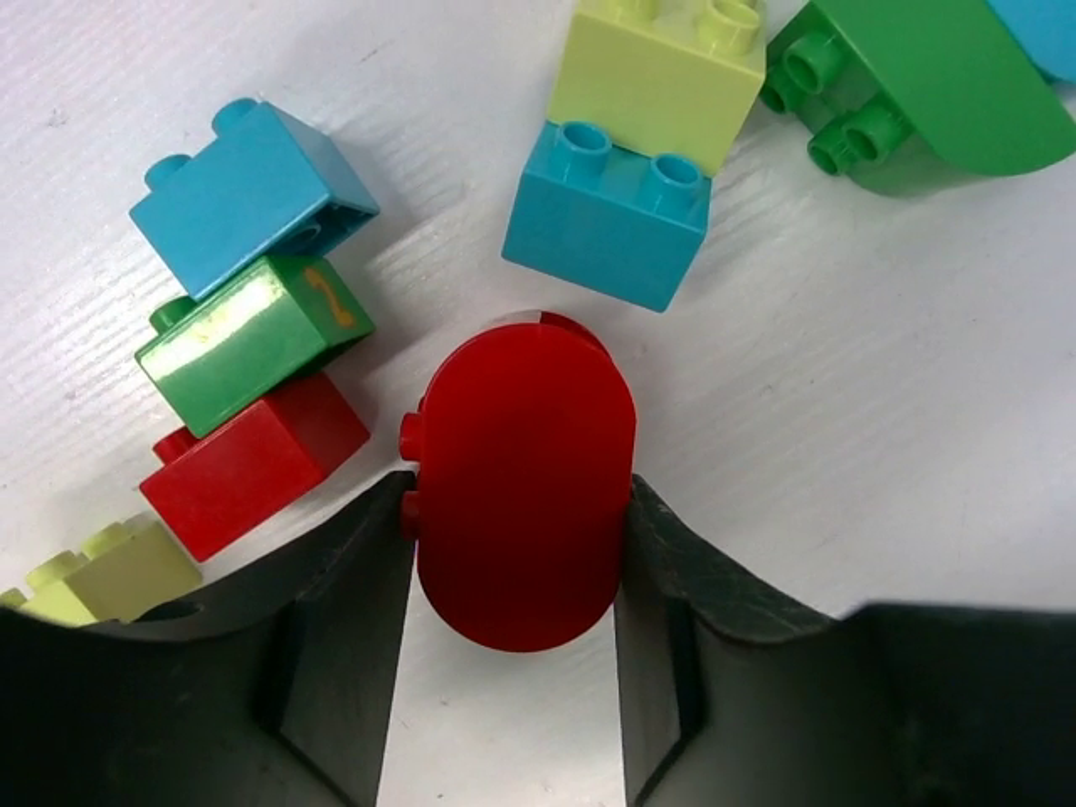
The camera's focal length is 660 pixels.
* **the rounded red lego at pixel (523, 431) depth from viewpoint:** 11.8 cm.
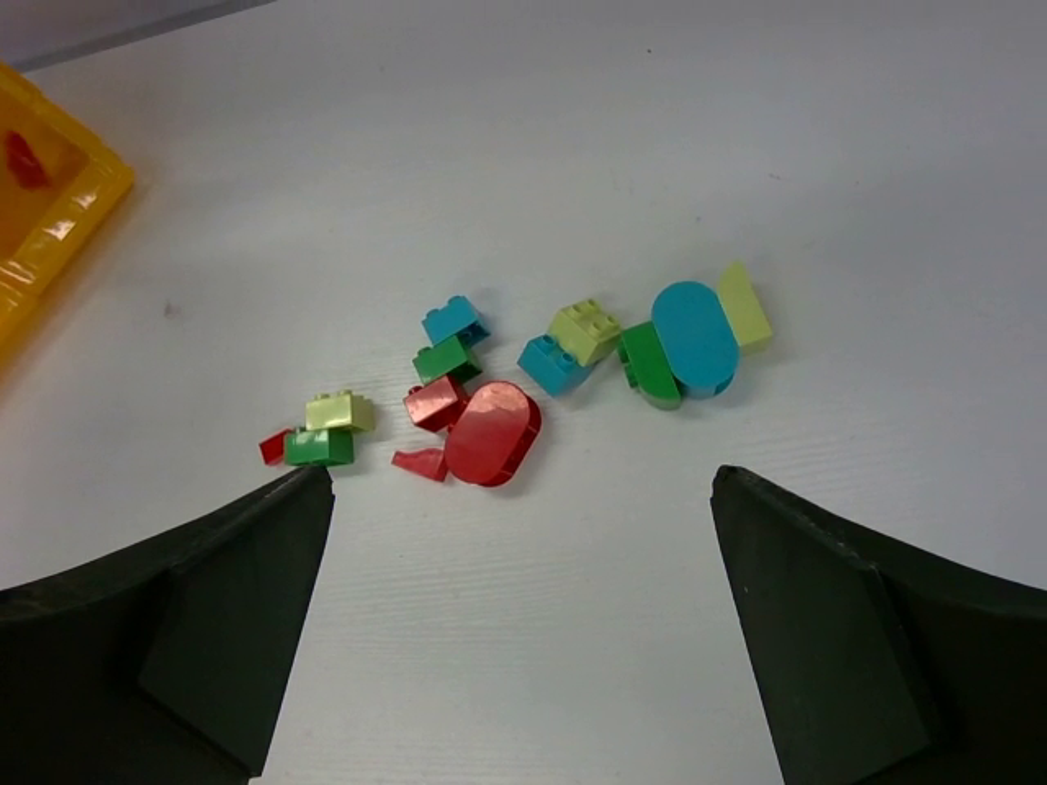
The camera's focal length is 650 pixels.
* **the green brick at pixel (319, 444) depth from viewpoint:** 39.5 cm.
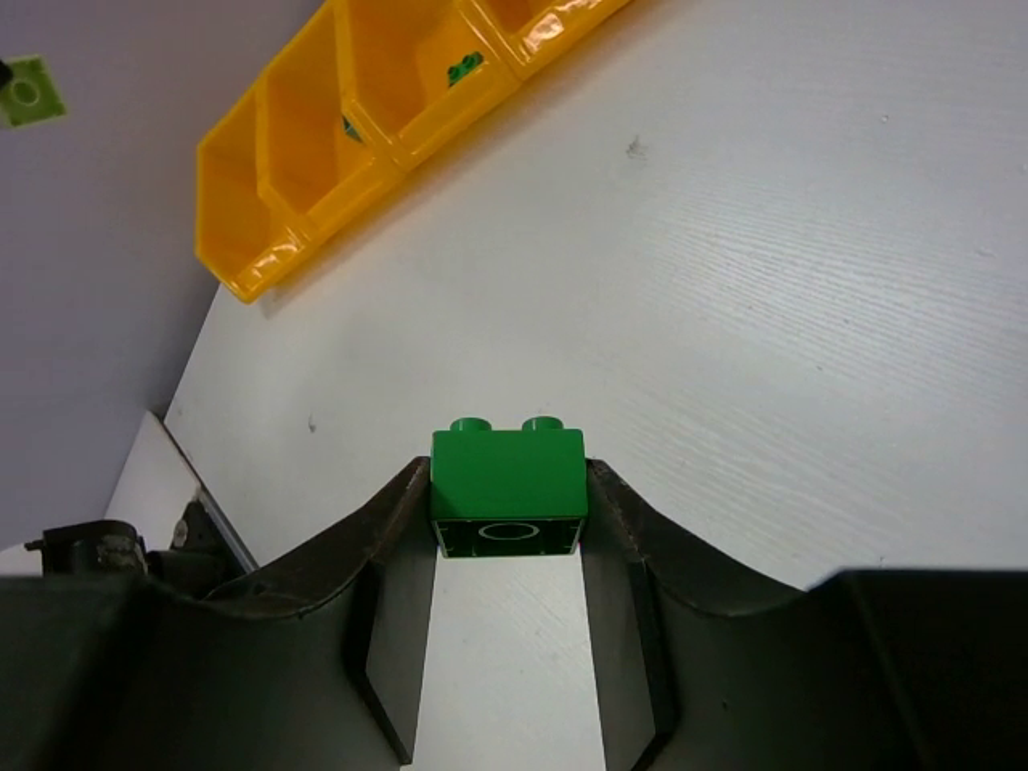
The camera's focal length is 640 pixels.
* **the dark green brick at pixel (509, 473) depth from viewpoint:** 12.7 cm.
